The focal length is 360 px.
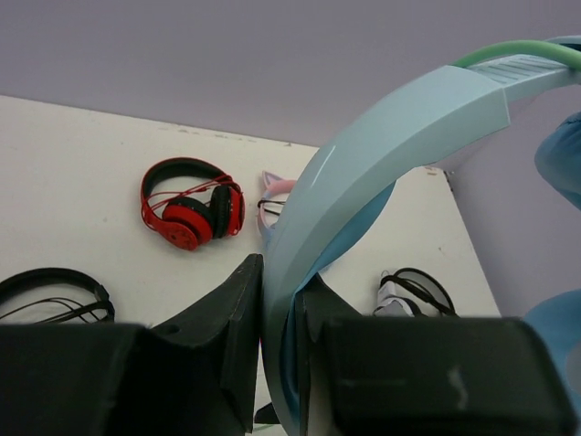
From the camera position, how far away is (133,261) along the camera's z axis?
1.827ft

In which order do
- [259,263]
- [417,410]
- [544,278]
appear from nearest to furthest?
1. [417,410]
2. [259,263]
3. [544,278]

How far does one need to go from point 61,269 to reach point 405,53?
667mm

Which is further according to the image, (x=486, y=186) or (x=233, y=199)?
(x=486, y=186)

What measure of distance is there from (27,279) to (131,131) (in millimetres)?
333

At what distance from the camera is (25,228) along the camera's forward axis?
1.735 ft

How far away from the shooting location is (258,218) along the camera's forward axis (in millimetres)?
648

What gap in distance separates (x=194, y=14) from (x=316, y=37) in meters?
0.204

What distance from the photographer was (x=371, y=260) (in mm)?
717

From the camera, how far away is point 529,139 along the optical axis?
2.564 feet

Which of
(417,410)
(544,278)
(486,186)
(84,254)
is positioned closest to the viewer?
(417,410)

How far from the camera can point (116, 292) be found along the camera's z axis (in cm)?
52.4

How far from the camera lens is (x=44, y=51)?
583 mm

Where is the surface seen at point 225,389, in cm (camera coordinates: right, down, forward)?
(-1.2, 3.3, 6.7)

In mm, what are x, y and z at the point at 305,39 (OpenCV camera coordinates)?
(26, -306, 615)

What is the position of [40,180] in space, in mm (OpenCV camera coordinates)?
(-405, -61, 574)

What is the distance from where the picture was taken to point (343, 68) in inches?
26.36

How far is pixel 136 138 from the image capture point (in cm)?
68.1

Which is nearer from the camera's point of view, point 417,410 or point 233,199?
point 417,410

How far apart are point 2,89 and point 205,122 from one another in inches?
13.84

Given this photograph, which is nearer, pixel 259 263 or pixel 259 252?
pixel 259 263

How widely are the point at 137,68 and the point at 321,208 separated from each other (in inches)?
25.78

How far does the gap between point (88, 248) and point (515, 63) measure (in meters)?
0.592
